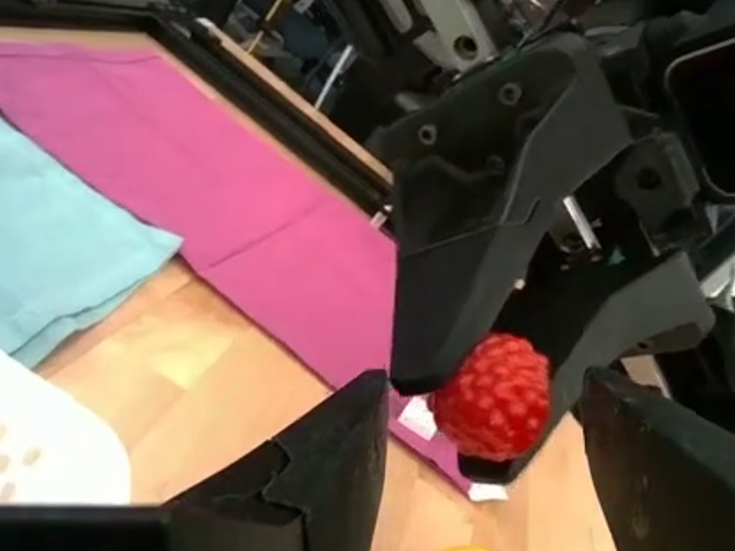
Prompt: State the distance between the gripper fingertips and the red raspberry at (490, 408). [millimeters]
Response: About 6mm straight-line.

